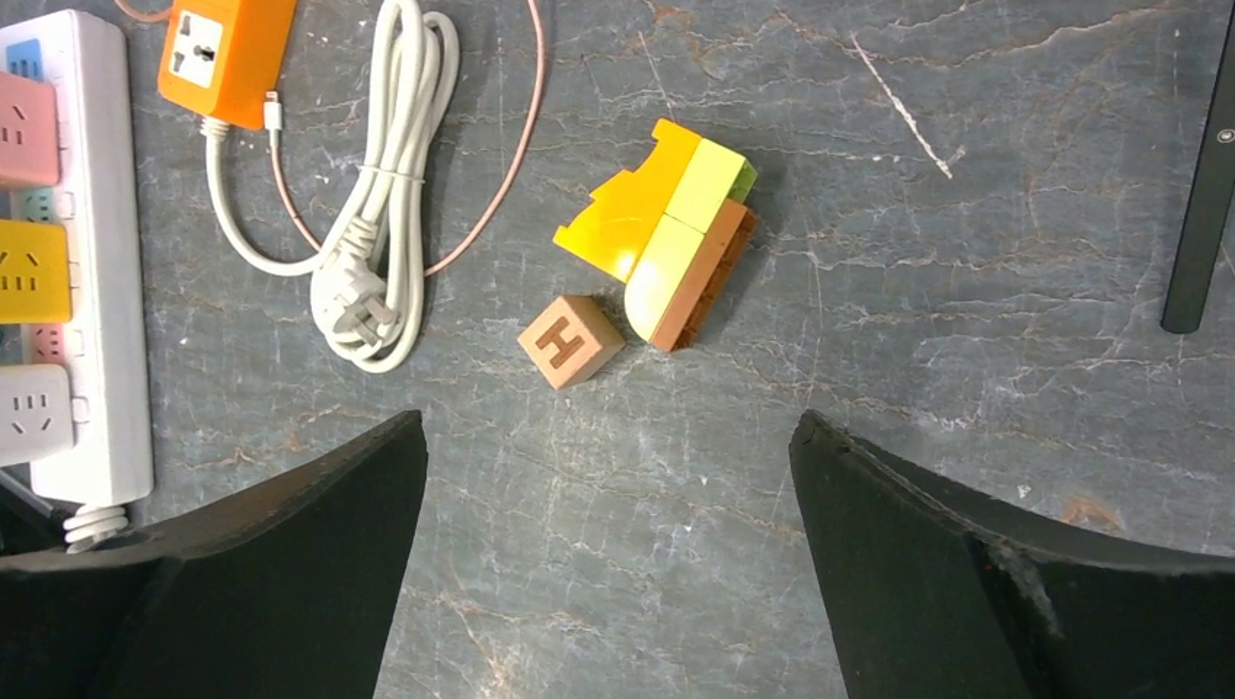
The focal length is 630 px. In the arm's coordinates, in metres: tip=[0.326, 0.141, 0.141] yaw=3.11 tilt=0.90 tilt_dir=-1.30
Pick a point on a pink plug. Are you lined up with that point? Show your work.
Pink plug: pixel (37, 163)
Spot straight below the gripper: (717, 377)
Offset right in the picture: about -0.395 m
Offset up in the picture: about 0.116 m
Picture right, in the arm's axes = (cos(yaw), sin(yaw)) = (cos(3.11), sin(3.11)) = (-1.000, 0.032)
Picture up, in the arm's axes = (-sin(yaw), cos(yaw)) = (-0.032, -1.000)
Move = offset right * picture right + offset up * picture up = -0.395 * (-1.000, 0.032) + 0.116 * (-0.032, -1.000) = (0.391, -0.129) m
New position = tip + move = (0.326, 0.141) + (0.391, -0.129) = (0.717, 0.012) m
Length of the move = sqrt(0.391^2 + (-0.129)^2) = 0.412 m
Lined up (within 0.02 m)? 0.412 >= 0.02, so no
